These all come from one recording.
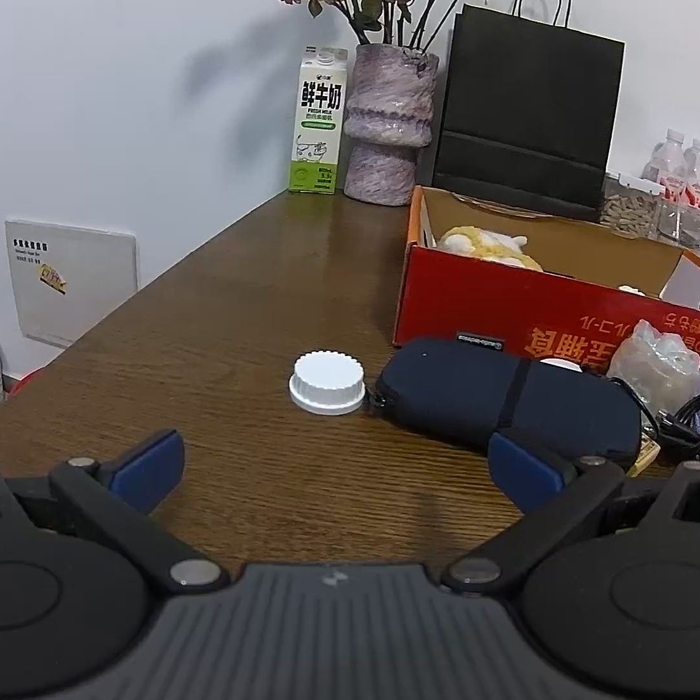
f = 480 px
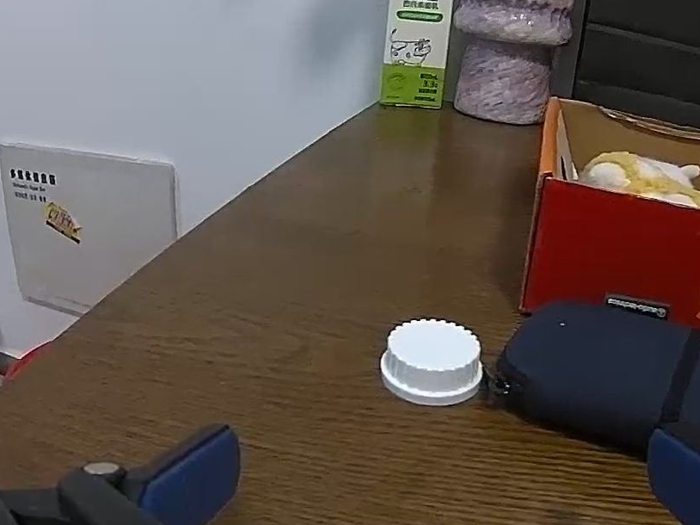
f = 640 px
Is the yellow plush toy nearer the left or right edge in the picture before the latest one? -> Right.
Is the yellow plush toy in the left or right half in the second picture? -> Right.
